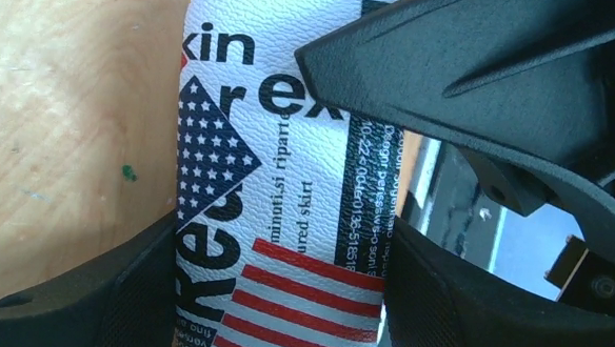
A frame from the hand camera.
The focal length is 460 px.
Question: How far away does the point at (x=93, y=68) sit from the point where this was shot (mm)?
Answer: about 128 millimetres

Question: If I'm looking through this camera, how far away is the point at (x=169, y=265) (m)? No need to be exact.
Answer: about 0.12 metres

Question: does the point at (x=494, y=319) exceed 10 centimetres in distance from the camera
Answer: no

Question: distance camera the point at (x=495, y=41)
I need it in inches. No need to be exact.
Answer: about 4 inches

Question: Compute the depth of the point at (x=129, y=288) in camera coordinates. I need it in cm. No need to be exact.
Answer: about 9 centimetres

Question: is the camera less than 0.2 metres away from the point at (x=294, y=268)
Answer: yes

